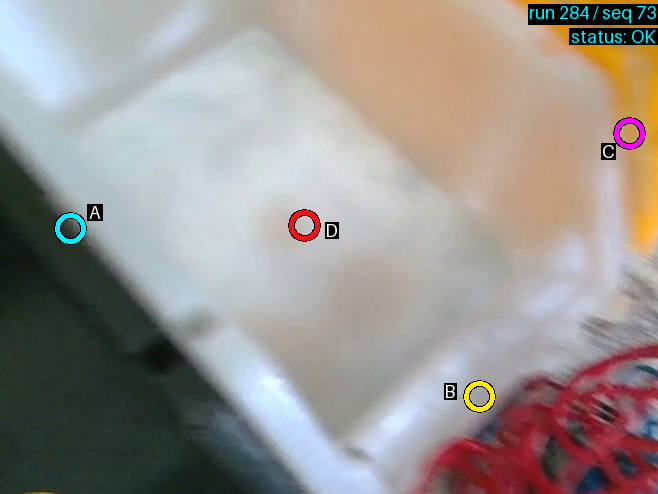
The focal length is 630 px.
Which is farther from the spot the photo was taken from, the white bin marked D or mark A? white bin marked D
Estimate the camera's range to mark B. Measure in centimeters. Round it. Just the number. 18
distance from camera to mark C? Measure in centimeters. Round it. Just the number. 17
